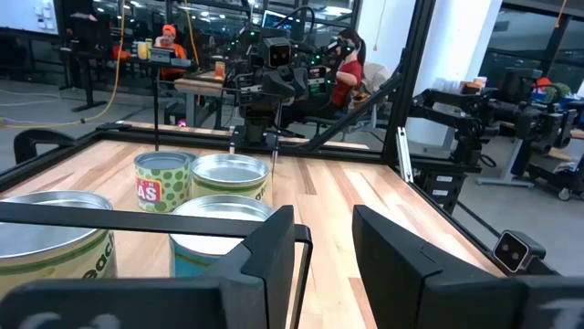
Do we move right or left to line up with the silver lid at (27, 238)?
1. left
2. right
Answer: 1. left
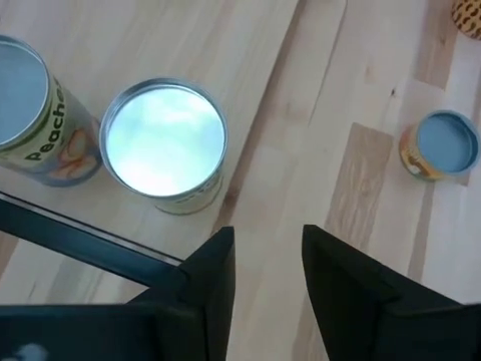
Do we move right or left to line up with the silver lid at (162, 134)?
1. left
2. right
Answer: 1. left
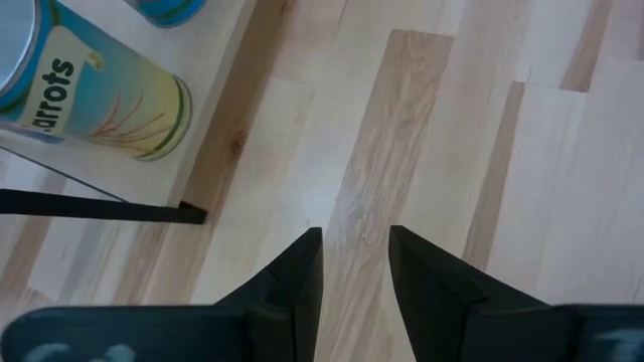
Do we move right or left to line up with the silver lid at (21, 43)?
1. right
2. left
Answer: 2. left
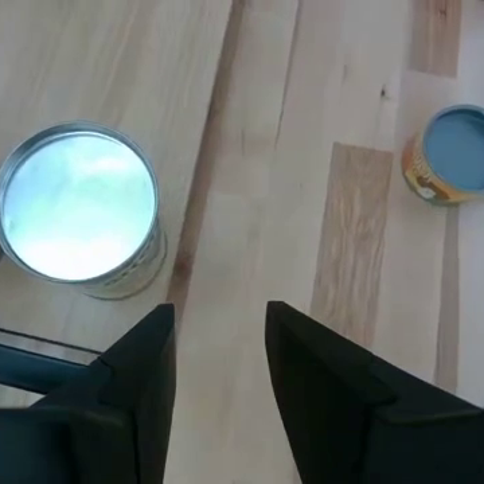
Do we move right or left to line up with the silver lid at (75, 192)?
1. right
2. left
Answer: 2. left
